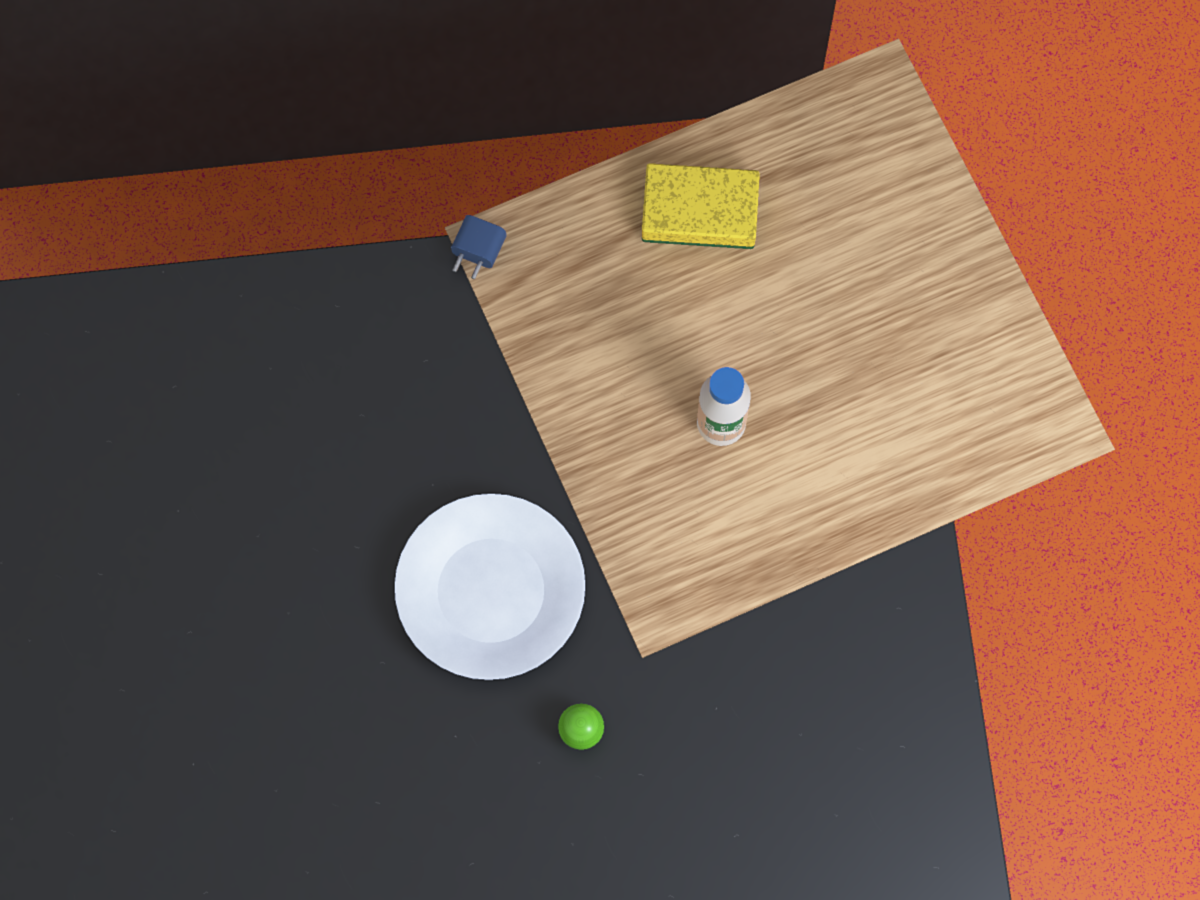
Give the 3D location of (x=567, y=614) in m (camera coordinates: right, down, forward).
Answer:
(-0.029, 0.146, 2.233)

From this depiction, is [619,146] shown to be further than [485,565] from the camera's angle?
Yes

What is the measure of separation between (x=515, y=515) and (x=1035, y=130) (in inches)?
42.19

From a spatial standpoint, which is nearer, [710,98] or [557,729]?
[557,729]

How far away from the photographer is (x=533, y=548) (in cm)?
226.0

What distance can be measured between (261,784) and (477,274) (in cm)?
50.5

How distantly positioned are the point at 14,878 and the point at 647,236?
807 mm

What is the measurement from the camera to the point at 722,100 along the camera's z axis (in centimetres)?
299.1

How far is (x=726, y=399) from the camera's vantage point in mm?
2183

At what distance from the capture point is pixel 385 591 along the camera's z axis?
225.7cm

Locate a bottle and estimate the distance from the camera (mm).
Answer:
[723,407], 2202 mm

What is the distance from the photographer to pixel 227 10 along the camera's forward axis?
2.636m

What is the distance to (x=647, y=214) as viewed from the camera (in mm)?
2324

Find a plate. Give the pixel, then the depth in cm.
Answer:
(489, 586), 225.3 cm

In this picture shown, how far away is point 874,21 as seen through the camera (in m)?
3.071

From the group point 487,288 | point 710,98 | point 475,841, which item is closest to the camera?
point 475,841

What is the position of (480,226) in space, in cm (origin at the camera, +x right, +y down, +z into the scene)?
(-11.0, -20.6, 232.5)

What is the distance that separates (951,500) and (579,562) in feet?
1.122

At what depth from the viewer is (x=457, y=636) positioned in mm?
2239
